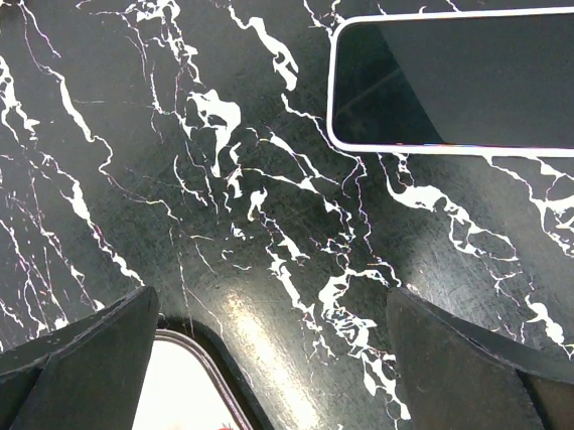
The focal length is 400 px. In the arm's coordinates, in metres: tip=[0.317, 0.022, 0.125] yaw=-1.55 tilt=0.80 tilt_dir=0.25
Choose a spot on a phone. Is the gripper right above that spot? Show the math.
Phone: pixel (491, 83)
Where the gripper would land: (314, 258)
Offset right in the image ≈ 0.103 m
Offset up in the image ≈ 0.104 m
Image right, in the arm's axes = (cos(yaw), sin(yaw)) = (cos(-1.55), sin(-1.55)) = (0.021, -1.000)
Image up, in the arm's axes = (-sin(yaw), cos(yaw)) = (1.000, 0.021)
Move = offset right × image right + offset up × image up = 0.103 × (0.021, -1.000) + 0.104 × (1.000, 0.021) = (0.106, -0.101) m
Goal = tip + move = (0.317, 0.022) + (0.106, -0.101) = (0.423, -0.079) m
Distance to move = √(0.106² + (-0.101)²) = 0.146 m
Lined up (within 0.02 m)? 0.146 ≥ 0.02, so no
